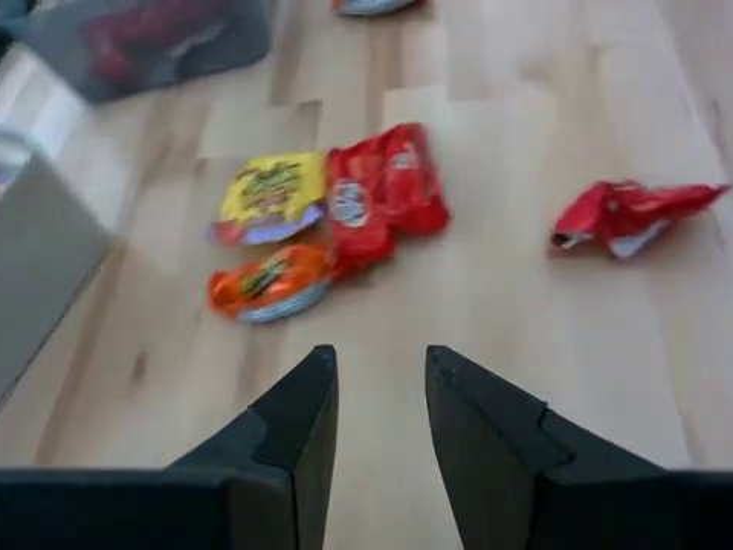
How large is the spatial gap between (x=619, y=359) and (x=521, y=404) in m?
0.167

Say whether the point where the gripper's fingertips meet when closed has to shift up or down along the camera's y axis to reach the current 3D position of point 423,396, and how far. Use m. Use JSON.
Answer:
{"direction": "down", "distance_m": 0.035}

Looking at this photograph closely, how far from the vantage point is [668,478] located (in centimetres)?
4.0

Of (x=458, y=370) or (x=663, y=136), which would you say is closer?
(x=458, y=370)

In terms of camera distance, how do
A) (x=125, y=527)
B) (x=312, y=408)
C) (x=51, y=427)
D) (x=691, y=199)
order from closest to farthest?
(x=125, y=527) → (x=312, y=408) → (x=691, y=199) → (x=51, y=427)

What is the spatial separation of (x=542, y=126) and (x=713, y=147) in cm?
8.5

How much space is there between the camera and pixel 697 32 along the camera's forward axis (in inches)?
12.23

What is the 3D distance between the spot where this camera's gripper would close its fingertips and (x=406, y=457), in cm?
12.2

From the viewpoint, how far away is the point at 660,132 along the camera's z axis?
278mm

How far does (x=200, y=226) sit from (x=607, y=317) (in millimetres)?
234

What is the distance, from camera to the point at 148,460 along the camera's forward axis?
23.6cm

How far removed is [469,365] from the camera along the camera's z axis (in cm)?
9.5

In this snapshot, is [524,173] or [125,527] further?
[524,173]

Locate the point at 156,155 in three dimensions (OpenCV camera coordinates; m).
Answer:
(-0.155, -0.088, 0.356)

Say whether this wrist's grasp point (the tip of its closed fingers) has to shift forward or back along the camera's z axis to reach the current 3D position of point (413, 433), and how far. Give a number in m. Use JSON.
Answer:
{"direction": "forward", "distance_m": 0.110}

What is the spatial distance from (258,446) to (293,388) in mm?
20

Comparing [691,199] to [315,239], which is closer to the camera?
[691,199]

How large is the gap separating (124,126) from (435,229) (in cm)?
27.5

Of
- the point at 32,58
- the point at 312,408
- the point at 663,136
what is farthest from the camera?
the point at 32,58

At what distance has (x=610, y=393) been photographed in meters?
0.214

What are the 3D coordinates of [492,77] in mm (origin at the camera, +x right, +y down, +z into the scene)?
(81, -128, 327)

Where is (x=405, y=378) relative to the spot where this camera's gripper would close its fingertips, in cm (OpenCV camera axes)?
(1.4, 2.8, 12.4)

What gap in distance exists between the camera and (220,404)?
0.801ft

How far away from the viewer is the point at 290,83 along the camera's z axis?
36.6 cm

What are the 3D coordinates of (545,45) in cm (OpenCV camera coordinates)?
(11.8, -15.1, 33.2)

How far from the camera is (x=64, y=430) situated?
0.253 meters

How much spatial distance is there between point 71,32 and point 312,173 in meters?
0.225
